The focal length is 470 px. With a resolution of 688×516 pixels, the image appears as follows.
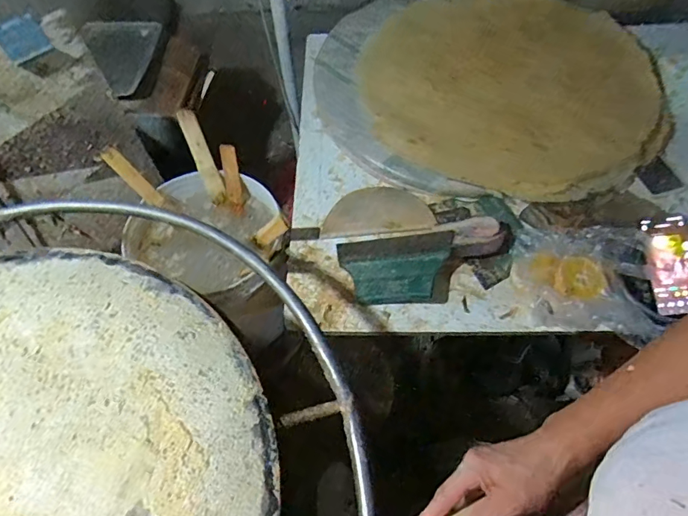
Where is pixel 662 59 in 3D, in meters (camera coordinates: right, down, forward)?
(0.683, -0.425, 0.997)

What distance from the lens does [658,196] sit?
2.813 feet

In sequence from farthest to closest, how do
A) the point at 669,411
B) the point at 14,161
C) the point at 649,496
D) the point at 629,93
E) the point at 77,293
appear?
the point at 629,93 > the point at 14,161 > the point at 77,293 > the point at 669,411 > the point at 649,496

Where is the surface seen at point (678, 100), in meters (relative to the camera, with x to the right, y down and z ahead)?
(0.701, -0.331, 0.977)

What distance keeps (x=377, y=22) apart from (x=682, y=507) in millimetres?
1122

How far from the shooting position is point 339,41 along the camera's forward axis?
3.605ft

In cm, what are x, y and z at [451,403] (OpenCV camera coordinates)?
(30.3, 40.8, 131.6)

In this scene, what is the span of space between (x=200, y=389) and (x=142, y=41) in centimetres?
133.9

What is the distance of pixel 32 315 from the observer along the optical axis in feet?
1.897

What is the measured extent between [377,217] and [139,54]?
1.109 meters

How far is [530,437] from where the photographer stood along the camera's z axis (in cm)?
43.1

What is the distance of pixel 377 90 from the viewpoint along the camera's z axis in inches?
39.46

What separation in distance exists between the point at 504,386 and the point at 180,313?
1.018 m

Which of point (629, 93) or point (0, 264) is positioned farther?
point (629, 93)

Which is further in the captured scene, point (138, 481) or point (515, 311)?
point (515, 311)

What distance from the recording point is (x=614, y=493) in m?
0.283

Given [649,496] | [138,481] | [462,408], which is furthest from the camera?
[462,408]

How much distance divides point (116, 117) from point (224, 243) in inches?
17.87

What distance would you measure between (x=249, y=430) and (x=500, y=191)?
60.2cm

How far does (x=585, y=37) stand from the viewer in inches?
39.94

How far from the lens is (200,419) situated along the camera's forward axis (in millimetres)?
506

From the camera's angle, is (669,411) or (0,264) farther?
(0,264)

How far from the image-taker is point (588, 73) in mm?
1020
